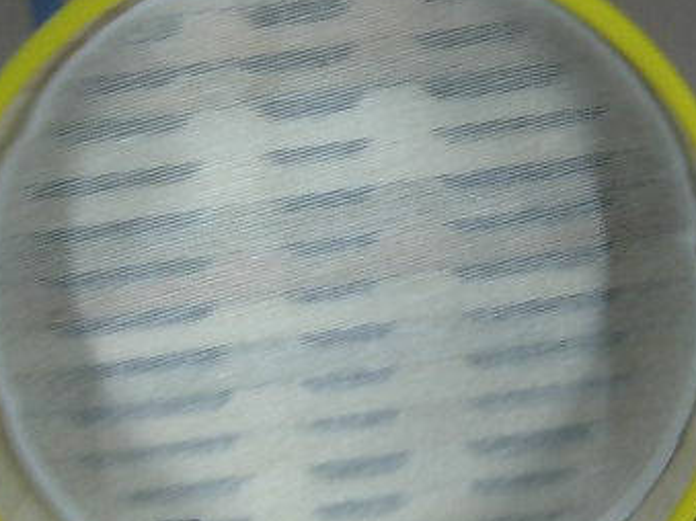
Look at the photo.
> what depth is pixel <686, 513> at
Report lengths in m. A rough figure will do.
I'd say 0.29m.
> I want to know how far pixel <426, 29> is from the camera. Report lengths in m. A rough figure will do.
Maybe 0.28m.
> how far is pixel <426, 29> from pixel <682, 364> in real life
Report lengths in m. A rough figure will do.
Roughly 0.13m.
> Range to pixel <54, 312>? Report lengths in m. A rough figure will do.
0.30m.
